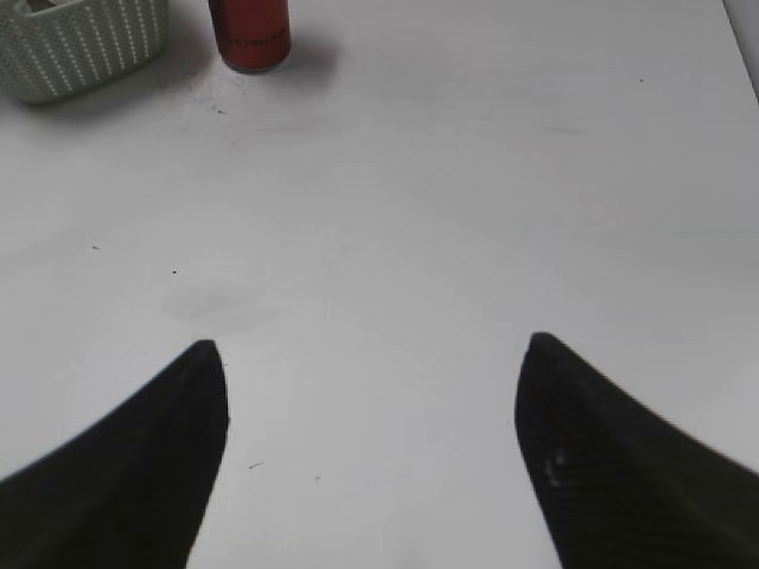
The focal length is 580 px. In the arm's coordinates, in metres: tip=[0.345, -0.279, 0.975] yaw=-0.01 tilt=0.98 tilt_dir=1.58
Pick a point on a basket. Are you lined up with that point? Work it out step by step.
Basket: pixel (62, 50)
Spot straight below the gripper: (383, 521)
Error right in the picture ≈ -0.197 m
Error up in the picture ≈ 0.273 m
Picture right, in the arm's axes = (cos(yaw), sin(yaw)) = (cos(-0.01), sin(-0.01)) = (1.000, -0.010)
Picture up, in the arm's axes = (-sin(yaw), cos(yaw)) = (0.010, 1.000)
Move = error right · picture right + error up · picture up = -0.197 · (1.000, -0.010) + 0.273 · (0.010, 1.000) = (-0.194, 0.275) m
Goal = tip + move = (0.345, -0.279) + (-0.194, 0.275) = (0.151, -0.004) m
Length of the move = √((-0.194)² + 0.275²) = 0.337 m
Lined up (within 0.02 m)? 0.337 ≥ 0.02, so no
